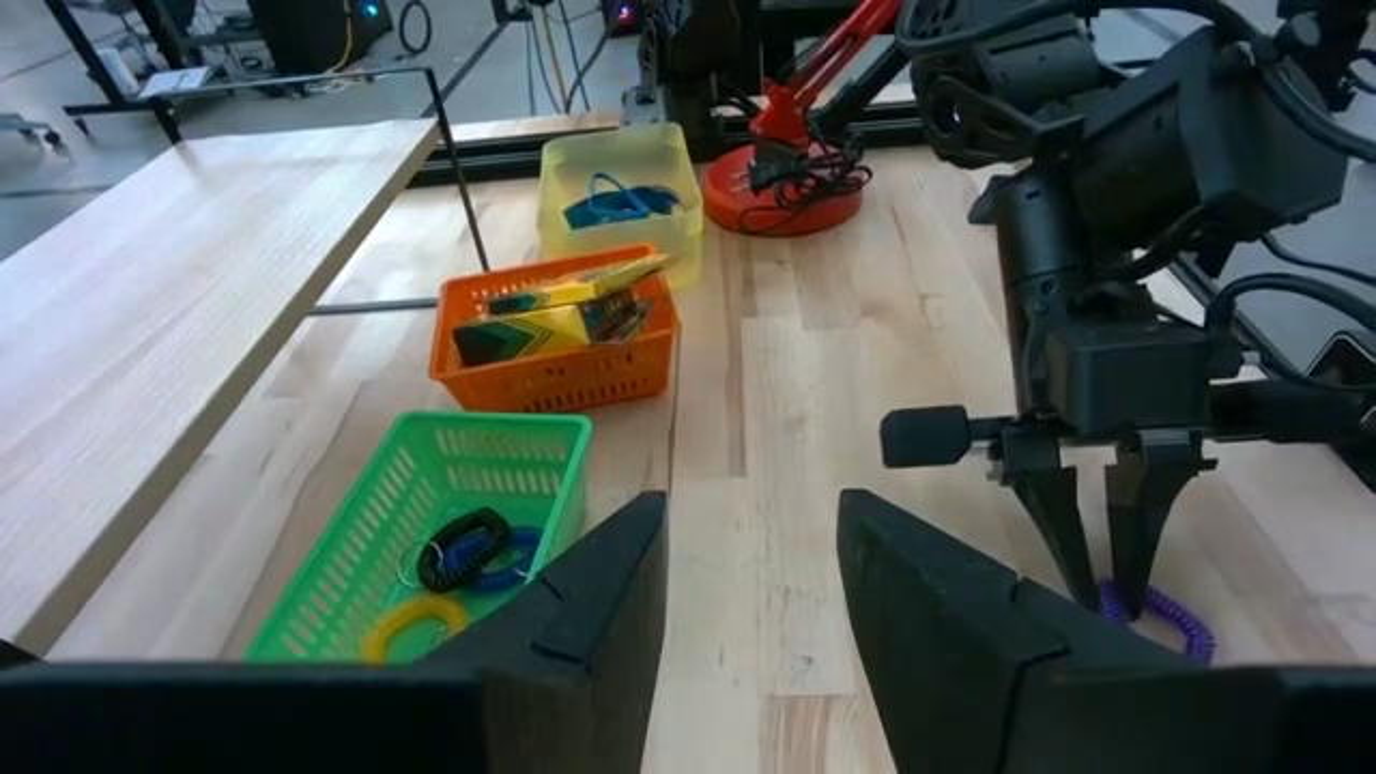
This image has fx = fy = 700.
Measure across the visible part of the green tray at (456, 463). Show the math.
True span ≈ 15.1 cm
Edges: (289, 584), (590, 431)
Span in the image = √((590 − 289)² + (584 − 431)²) = 338 px
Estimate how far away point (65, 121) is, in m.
3.523
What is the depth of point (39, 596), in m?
0.203
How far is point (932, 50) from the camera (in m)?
0.324
